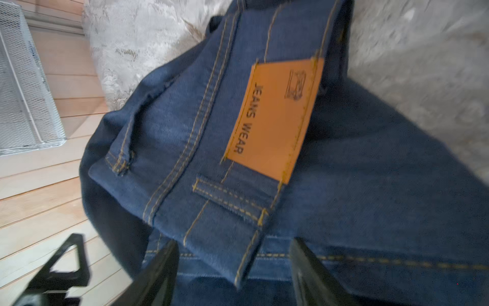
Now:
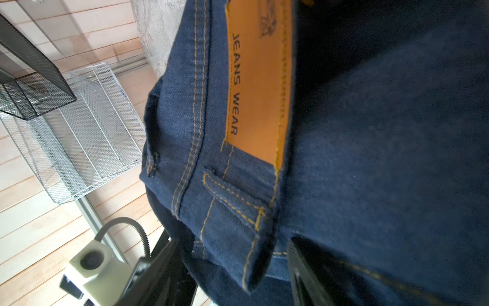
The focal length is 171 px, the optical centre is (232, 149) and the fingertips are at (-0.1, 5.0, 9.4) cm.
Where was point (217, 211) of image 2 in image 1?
[212, 212]
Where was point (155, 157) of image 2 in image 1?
[132, 156]
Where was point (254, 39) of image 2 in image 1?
[278, 96]
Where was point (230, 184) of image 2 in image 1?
[233, 190]
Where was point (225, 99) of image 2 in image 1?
[231, 123]
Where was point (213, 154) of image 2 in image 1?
[206, 166]
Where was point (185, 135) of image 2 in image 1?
[174, 142]
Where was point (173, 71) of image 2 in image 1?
[185, 84]
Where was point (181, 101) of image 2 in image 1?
[183, 111]
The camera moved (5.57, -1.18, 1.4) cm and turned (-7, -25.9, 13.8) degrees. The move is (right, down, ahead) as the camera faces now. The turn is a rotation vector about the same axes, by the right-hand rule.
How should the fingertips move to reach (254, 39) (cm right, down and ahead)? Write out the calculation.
In image 1: (278, 96)
Lens distortion: small
With the camera's turn undone = (278, 96) rotated by (7, 25.9, -13.8) degrees = (362, 30)
Shift in x = 362 - 254 = 108 px
Pixels from centre = 362 - 232 = 130 px
Depth = (focal length * move right - pixels from centre * move ahead) / shift = (171 * 5.57 - 130 * 1.4) / 108 = (952.47 - 182) / 108 = 770.47 / 108 = 7.1 cm
Right of the camera ≈ 0.9 cm
Down from the camera ≈ -4.3 cm
From the fingertips = (right, down, depth) - fingertips = (0.9, -4.3, 7.1) - (-0.1, 5.0, 9.4) = (1.0, -9.3, -2.3) cm
If I closed now, would that point be between the fingertips? no
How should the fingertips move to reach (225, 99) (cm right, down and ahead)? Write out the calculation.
In image 1: (231, 123)
Lens distortion: small
With the camera's turn undone = (231, 123) rotated by (7, 25.9, -13.8) degrees = (304, 88)
Shift in x = 304 - 225 = 79 px
Pixels from centre = 304 - 232 = 72 px
Depth = (focal length * move right - pixels from centre * move ahead) / shift = (171 * 5.57 - 72 * 1.4) / 79 = (952.47 - 100.8) / 79 = 851.67 / 79 = 10.8 cm
Right of the camera ≈ -0.4 cm
Down from the camera ≈ -3.0 cm
From the fingertips = (right, down, depth) - fingertips = (-0.4, -3.0, 10.8) - (-0.1, 5.0, 9.4) = (-0.3, -8.0, 1.4) cm
If I closed now, would that point be between the fingertips? no
